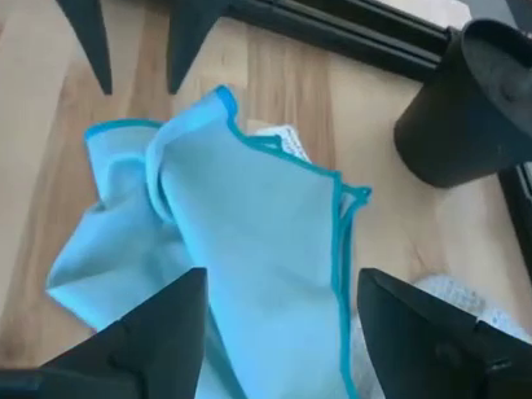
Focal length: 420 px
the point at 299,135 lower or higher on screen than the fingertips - higher
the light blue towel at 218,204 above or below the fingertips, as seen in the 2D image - above
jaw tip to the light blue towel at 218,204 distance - 6.4in
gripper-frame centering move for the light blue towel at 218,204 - left by 1.1in; down by 1.3in
